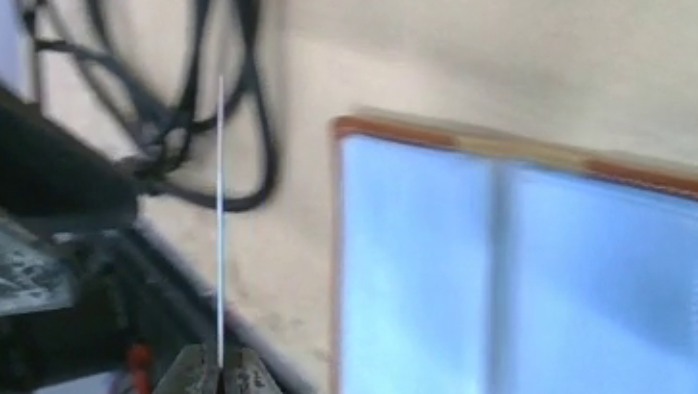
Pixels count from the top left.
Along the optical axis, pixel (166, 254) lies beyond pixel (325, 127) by 0.146 meters.
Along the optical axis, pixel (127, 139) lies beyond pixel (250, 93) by 0.148 meters.
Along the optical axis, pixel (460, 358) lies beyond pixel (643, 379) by 0.051 meters.
